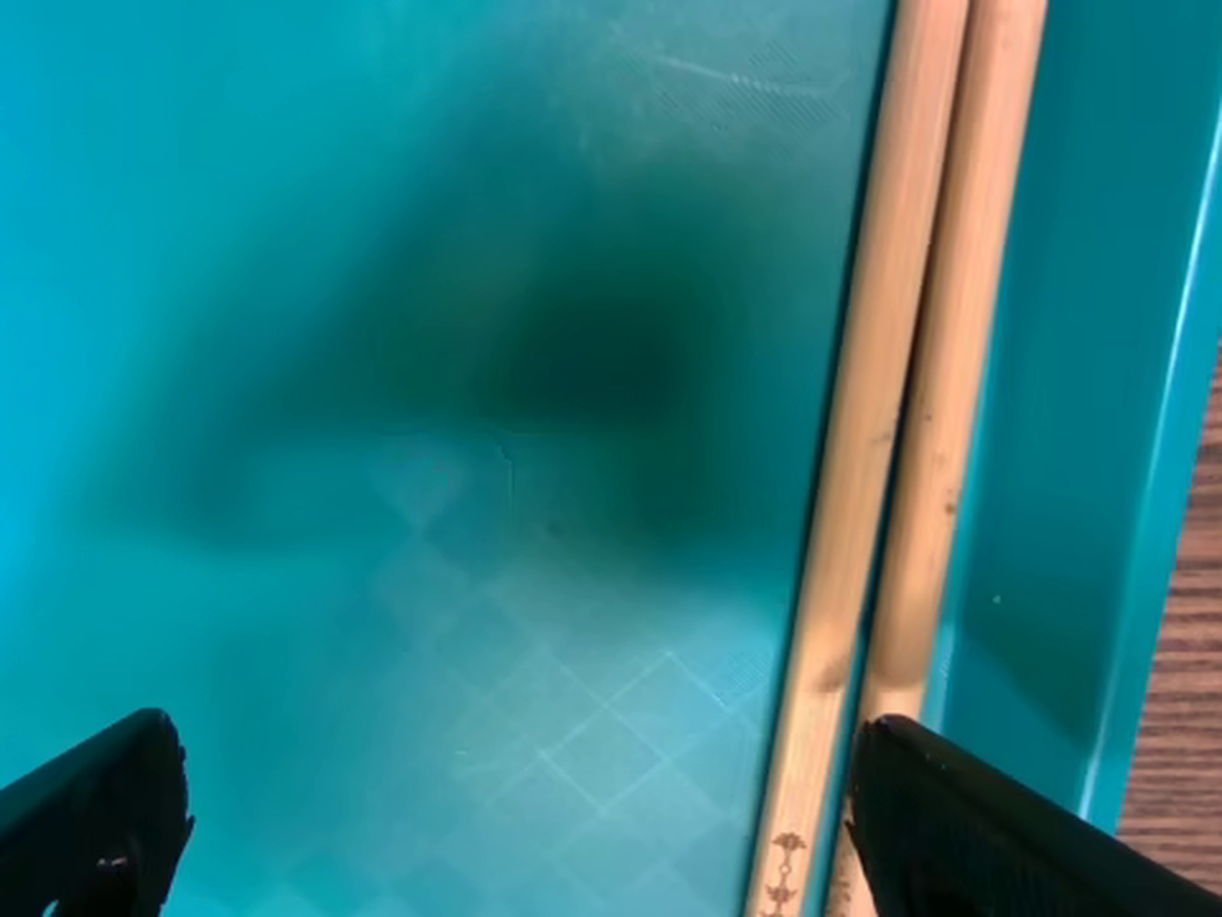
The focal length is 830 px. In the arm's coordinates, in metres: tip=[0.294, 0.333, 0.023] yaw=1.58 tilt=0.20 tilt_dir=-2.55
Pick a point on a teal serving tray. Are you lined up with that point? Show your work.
Teal serving tray: at (278, 327)
Where the gripper would land: (537, 646)
Offset right in the image ≈ -0.036 m
Offset up in the image ≈ 0.045 m
Image right, in the arm's axes = (cos(yaw), sin(yaw)) = (cos(1.58), sin(1.58)) = (-0.009, 1.000)
Image up, in the arm's axes = (-sin(yaw), cos(yaw)) = (-1.000, -0.009)
Move = offset right × image right + offset up × image up = -0.036 × (-0.009, 1.000) + 0.045 × (-1.000, -0.009) = (-0.045, -0.036) m
New position = tip + move = (0.294, 0.333) + (-0.045, -0.036) = (0.249, 0.297) m
Length of the move = √((-0.045)² + (-0.036)²) = 0.058 m
Lined up (within 0.02 m)? 0.058 ≥ 0.02, so no
